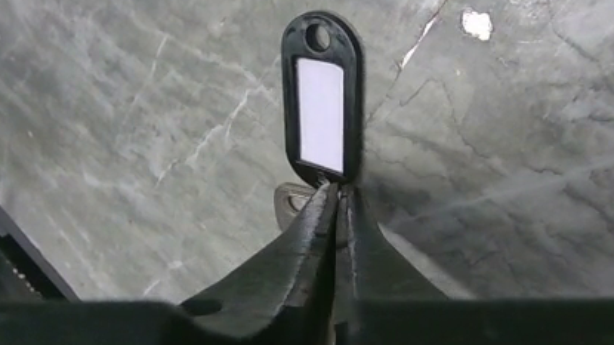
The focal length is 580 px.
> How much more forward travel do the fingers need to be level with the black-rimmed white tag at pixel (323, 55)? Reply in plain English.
Projected onto the approach axis, the distance from the fingertips to the black-rimmed white tag at pixel (323, 55) comes to 2.2 cm.
